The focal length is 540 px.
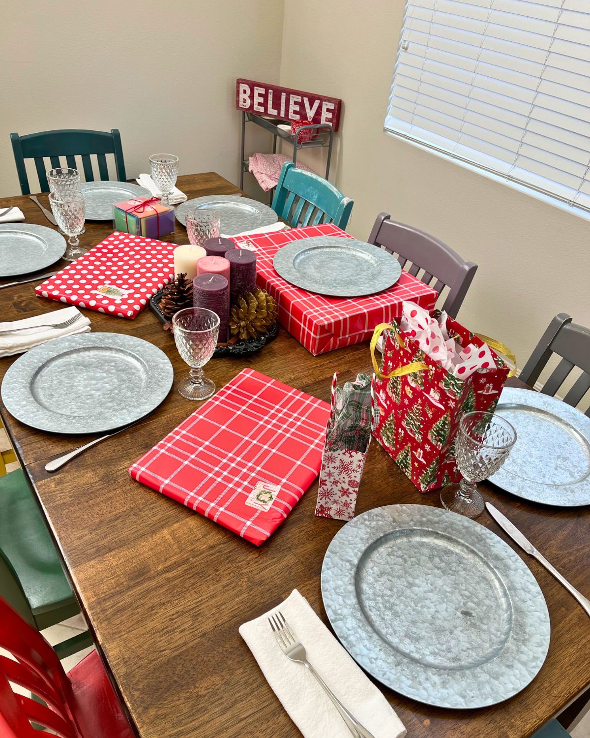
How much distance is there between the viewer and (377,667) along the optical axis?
2.10ft

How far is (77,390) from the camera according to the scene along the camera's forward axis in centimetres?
102

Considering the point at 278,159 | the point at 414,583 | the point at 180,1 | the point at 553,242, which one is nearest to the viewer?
the point at 414,583

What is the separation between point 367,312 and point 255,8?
8.42 ft

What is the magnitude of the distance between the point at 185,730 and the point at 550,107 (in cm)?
223

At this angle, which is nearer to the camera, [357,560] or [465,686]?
[465,686]

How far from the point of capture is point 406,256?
63.9 inches

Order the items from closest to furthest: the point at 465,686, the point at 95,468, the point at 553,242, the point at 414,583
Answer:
1. the point at 465,686
2. the point at 414,583
3. the point at 95,468
4. the point at 553,242

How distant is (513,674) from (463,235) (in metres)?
2.07

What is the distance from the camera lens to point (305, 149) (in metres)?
3.25

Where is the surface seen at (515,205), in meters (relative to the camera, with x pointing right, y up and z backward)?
(0.88, 0.65, -2.17)

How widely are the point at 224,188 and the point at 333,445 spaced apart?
4.82 feet

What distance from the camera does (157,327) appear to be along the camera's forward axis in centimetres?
124

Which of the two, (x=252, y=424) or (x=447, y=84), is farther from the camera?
(x=447, y=84)

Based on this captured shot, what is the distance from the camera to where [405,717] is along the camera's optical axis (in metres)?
0.61

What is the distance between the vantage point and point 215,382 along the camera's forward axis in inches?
43.0

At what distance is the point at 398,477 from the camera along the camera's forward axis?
93 cm

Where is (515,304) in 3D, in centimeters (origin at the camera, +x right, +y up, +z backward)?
(92, 27, -226)

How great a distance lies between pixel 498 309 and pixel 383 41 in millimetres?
1391

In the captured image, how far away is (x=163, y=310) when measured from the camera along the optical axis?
1219 millimetres

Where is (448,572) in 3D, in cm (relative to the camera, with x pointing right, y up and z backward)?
(22, -29, -76)

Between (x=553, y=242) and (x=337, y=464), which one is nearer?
(x=337, y=464)

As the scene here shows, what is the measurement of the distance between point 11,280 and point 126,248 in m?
0.29
